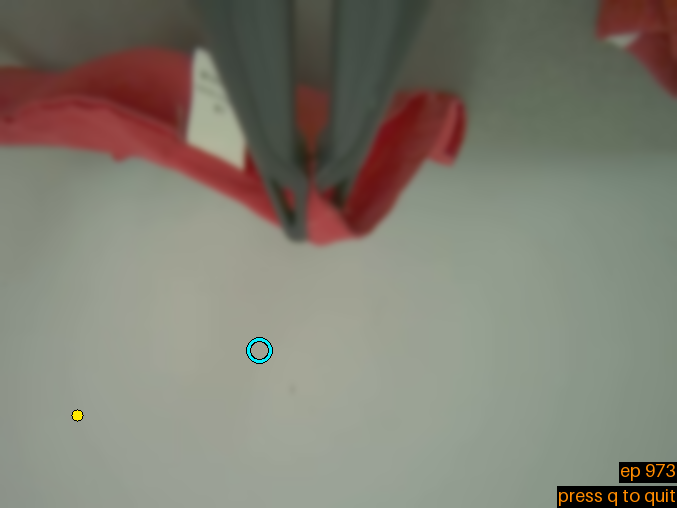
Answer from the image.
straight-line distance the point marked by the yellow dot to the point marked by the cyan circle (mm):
267
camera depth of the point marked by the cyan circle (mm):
414
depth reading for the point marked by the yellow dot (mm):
424
